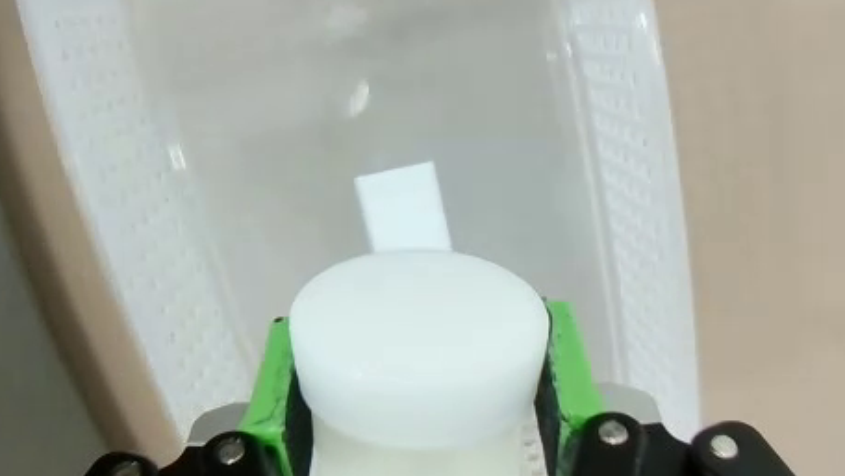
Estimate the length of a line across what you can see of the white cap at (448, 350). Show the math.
Actual size ≈ 5.2 cm
Opposite edges: (293, 350), (543, 350)
Apparent size = 543 - 293 = 250 px
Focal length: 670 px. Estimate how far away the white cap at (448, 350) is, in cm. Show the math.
Distance = focal length · actual size / apparent size = 670 · 5.2 / 250 = 13.9 cm
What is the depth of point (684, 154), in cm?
30.5
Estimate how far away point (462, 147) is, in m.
0.30
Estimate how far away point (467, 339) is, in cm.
13.6
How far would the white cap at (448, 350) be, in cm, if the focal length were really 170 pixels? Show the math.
Distance = focal length · actual size / apparent size = 170 · 5.2 / 250 = 3.5 cm
